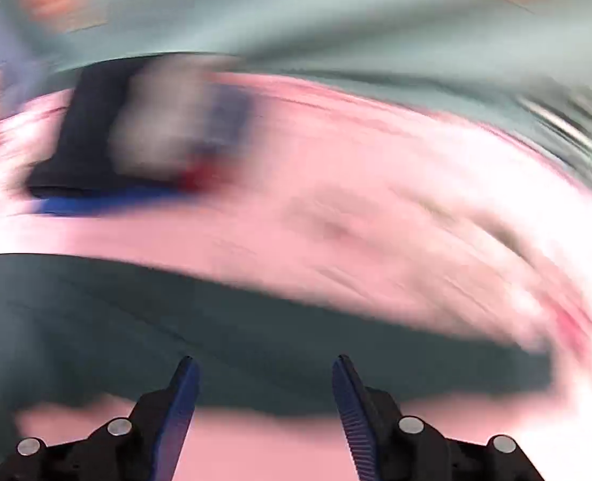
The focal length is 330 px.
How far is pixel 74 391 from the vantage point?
189 mm

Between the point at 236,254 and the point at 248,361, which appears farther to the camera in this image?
the point at 236,254

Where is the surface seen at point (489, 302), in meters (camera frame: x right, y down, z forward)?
(0.160, 0.045, 0.233)

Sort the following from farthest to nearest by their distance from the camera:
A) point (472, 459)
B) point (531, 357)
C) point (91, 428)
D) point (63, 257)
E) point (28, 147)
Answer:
point (28, 147), point (63, 257), point (531, 357), point (91, 428), point (472, 459)

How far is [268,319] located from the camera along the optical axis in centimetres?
22.8

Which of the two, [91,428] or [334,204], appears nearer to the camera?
[91,428]

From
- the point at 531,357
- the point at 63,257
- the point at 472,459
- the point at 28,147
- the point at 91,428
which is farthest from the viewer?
the point at 28,147

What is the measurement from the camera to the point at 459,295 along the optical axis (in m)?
0.237

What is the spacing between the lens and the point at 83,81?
291 mm

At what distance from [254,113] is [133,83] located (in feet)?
0.442

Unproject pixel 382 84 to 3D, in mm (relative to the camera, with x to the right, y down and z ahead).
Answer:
(102, -182, 341)

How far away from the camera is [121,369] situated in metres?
0.203

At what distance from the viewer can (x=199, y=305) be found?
0.233 m

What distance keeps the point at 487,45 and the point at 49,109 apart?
0.617 metres

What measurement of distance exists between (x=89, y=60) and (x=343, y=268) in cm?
54.0

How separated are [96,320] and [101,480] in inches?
8.40

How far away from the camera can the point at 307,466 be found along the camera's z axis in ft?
0.564

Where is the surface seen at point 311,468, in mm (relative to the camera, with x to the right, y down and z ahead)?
(13, 143, 171)

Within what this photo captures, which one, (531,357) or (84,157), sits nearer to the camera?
(531,357)

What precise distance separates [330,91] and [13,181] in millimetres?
430

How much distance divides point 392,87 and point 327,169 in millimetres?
146

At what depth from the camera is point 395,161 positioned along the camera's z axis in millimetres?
304

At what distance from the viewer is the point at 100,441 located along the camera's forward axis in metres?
0.058
